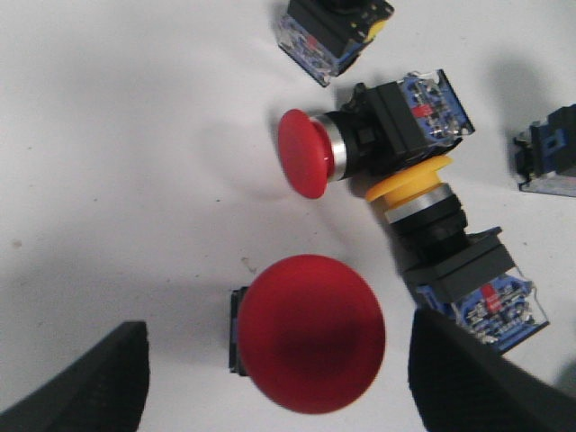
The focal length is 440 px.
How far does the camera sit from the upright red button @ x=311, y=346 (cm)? about 11.0 cm
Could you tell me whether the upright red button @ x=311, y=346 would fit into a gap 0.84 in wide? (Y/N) N
